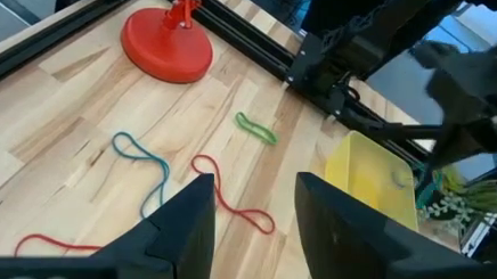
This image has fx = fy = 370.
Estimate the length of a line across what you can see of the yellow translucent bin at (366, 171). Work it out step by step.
Actual size ≈ 14.3 cm
Edge pixels: (334, 152), (414, 199)
Size in the image = √((414 − 334)² + (199 − 152)²) = 93 px
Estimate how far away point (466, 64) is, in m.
0.30
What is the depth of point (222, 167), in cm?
51.3
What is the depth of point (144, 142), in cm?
47.8
